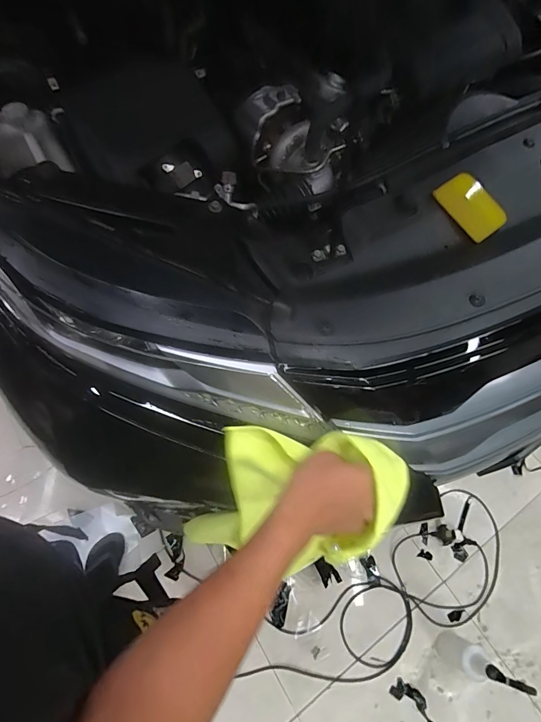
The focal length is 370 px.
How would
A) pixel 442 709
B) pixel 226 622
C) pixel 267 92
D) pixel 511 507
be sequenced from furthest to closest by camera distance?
1. pixel 511 507
2. pixel 442 709
3. pixel 267 92
4. pixel 226 622

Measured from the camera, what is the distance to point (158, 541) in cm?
126.3

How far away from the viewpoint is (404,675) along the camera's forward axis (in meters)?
1.112

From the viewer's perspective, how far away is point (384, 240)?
51.2cm

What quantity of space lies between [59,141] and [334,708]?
1.536m

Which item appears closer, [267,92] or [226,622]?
[226,622]

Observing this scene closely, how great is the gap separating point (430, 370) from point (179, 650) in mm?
368

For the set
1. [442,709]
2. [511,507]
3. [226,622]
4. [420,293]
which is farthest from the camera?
[511,507]

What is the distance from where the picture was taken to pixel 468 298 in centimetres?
46.2

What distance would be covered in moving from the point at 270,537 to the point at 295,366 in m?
0.175

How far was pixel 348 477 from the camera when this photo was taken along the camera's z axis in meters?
0.395

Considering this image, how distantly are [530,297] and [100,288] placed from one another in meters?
0.528

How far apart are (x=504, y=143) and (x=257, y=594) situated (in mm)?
730

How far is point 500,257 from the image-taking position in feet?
1.634

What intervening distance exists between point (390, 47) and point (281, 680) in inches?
61.52

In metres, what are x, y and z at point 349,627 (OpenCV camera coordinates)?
(0.251, 0.846, 1.172)

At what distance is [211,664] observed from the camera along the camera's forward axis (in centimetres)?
28.2

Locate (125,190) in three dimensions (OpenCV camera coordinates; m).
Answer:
(-0.192, -0.225, 0.487)

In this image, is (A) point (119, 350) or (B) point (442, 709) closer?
(A) point (119, 350)

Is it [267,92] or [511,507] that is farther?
[511,507]

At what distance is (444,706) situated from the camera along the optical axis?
1.091 meters

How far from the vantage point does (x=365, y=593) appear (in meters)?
1.211

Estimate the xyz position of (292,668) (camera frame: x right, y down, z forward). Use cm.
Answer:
(6.5, 92.6, 111.3)
